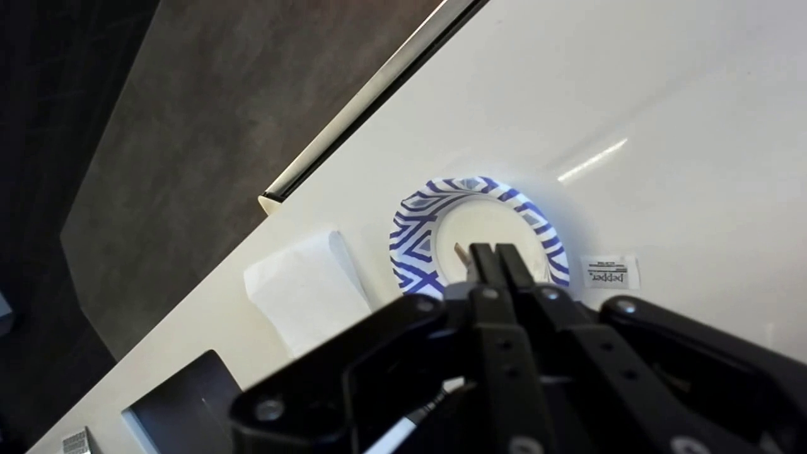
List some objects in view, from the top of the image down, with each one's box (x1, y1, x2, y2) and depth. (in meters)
1. blue patterned paper bowl: [389, 177, 569, 298]; 0.406 m
2. white paper napkin: [244, 230, 371, 358]; 0.514 m

